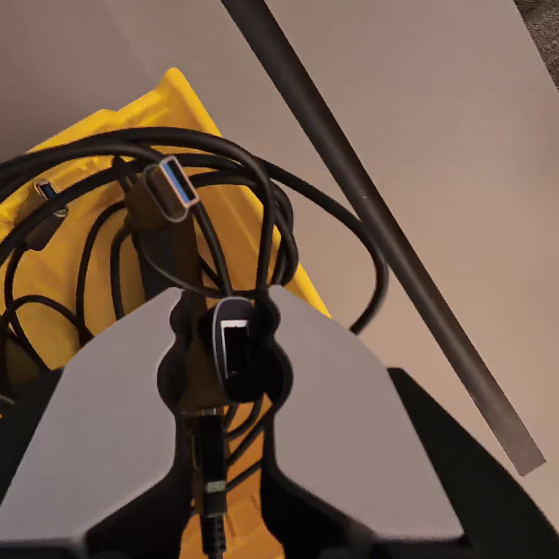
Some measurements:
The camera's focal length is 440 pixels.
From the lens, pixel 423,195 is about 33.4 cm away.
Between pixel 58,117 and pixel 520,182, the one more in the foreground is pixel 58,117.
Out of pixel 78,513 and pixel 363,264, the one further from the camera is pixel 363,264.
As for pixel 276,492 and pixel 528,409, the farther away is pixel 528,409.
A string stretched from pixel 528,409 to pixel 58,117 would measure 39.6 cm.
